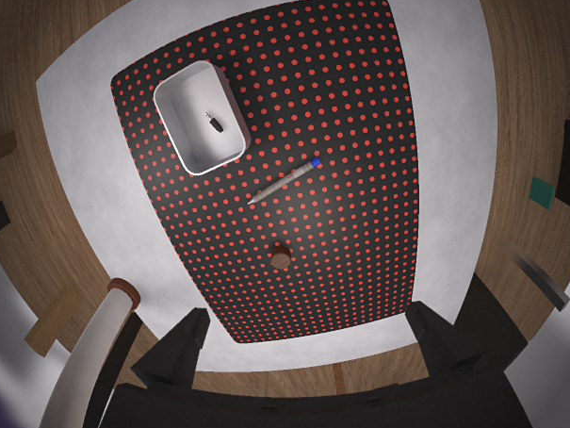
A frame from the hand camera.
> What depth would a depth sensor at the camera report for the tray at (192, 123)?
A) 150 millimeters B) 293 millimeters C) 39 millimeters D) 77 millimeters
B) 293 millimeters
> The tray at (192, 123) is how far from the pen at (285, 180)?
A) 82 millimeters B) 43 millimeters C) 22 millimeters D) 156 millimeters
D) 156 millimeters
> Which is nearer to the camera, would you say: the spot at pixel (76, 255) or the cylinder at (281, 257)?
A) the cylinder at (281, 257) B) the spot at pixel (76, 255)
A) the cylinder at (281, 257)
> How far does the pen at (285, 180) lie from the point of view of this shot?
A) 174 millimeters B) 323 millimeters C) 1121 millimeters D) 602 millimeters
B) 323 millimeters
